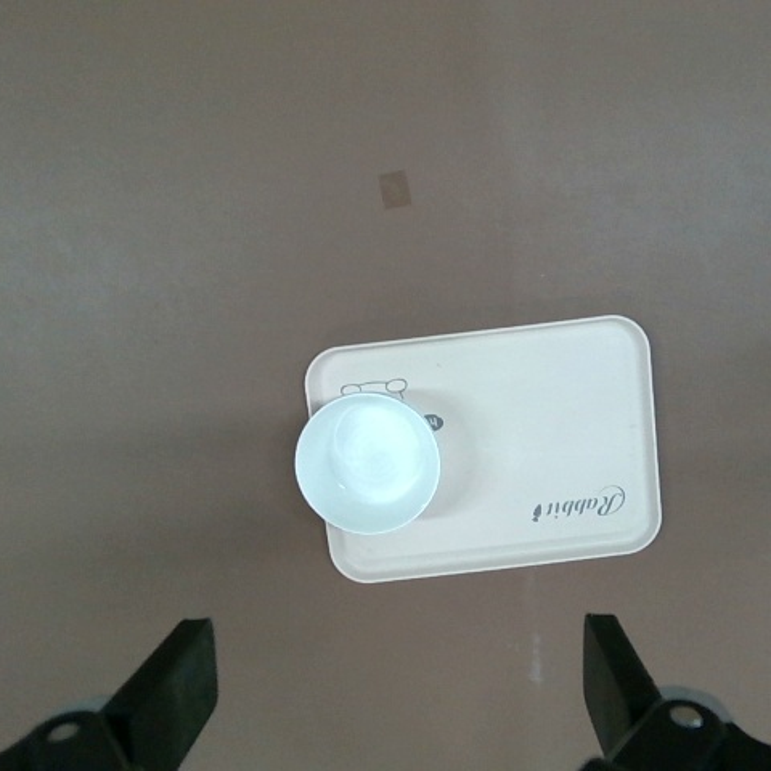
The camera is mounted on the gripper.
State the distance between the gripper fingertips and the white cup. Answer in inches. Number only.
15.5
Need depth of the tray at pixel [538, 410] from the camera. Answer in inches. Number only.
22.1
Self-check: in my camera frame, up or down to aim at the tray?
up
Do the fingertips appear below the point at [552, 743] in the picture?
no
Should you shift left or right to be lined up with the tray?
right
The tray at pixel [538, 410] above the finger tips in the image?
yes
